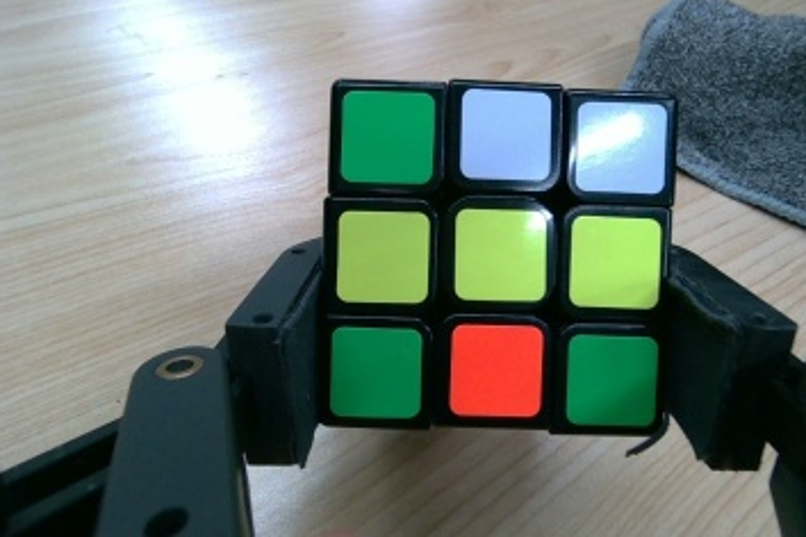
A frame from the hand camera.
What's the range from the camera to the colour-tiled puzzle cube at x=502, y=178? Looks like 8 cm.
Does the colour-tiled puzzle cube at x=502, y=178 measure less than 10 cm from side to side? yes
